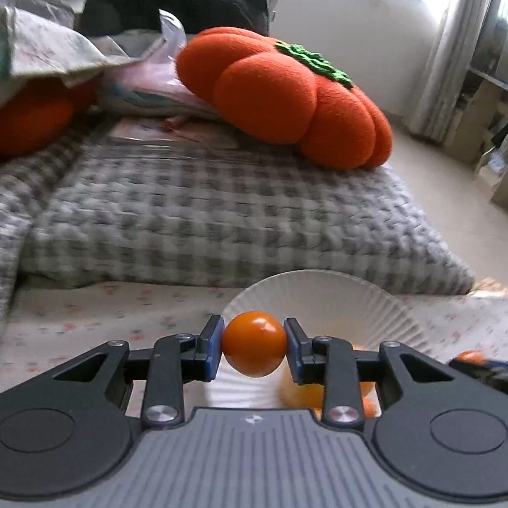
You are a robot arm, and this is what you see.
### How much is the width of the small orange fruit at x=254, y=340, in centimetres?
approximately 2.9 cm

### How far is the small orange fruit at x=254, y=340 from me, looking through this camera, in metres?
approximately 0.128 m

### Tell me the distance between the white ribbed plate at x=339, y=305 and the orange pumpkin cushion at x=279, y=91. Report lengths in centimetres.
approximately 24.9 cm

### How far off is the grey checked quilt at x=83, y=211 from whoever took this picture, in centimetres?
approximately 29.7 cm

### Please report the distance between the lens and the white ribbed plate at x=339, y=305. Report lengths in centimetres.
approximately 30.3 cm

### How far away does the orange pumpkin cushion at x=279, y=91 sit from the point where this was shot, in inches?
approximately 12.8 in

